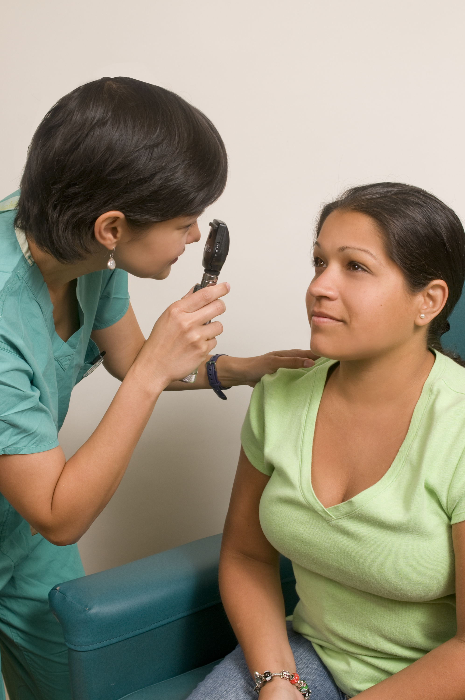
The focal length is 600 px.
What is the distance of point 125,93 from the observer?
931 mm

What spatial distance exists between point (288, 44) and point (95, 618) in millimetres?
1432

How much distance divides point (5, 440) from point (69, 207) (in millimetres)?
375

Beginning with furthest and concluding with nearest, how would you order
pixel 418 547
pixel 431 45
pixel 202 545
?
pixel 431 45 → pixel 202 545 → pixel 418 547

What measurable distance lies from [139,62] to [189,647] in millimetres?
1465

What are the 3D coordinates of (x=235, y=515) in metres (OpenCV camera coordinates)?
(0.01, 0.32, 1.15)

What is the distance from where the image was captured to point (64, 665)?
129 centimetres

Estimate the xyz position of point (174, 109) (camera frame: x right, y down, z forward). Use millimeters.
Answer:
(-90, -377, 944)

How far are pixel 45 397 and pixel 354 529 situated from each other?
562 mm

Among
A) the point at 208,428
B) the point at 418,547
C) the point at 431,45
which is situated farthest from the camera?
the point at 208,428

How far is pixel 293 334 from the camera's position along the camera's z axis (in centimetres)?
171

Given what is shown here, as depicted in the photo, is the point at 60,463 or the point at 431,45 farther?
the point at 431,45

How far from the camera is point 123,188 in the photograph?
924 millimetres

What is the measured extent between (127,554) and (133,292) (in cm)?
86

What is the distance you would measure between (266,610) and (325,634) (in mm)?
108

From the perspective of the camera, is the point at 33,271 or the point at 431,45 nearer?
the point at 33,271

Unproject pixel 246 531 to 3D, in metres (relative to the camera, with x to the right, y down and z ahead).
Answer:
(0.03, 0.35, 1.15)

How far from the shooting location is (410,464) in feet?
3.02

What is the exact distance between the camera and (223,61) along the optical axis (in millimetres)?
1618

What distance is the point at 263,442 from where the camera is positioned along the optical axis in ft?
3.64

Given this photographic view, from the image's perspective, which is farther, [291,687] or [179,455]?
[179,455]

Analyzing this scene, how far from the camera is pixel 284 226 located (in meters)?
1.67

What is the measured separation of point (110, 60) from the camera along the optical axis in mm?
1666
